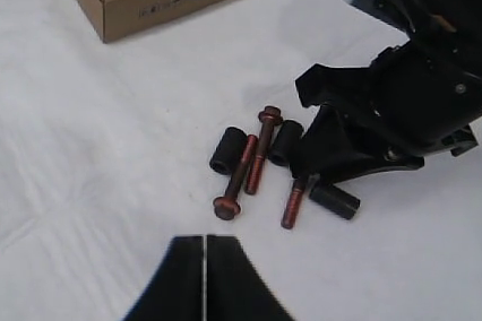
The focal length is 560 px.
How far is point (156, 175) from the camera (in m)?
0.414
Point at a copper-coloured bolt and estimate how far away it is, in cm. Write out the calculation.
Location: (292, 209)
Edges: (286, 228), (302, 178)
Span in the image = sqrt((302 - 286)^2 + (228 - 178)^2) = 52 px
Real span ≈ 3.9 cm
Depth = focal length * real span / span in the image = 560 * 3.9 / 52 = 42.0 cm
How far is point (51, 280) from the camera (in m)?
0.368
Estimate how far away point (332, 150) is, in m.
0.371
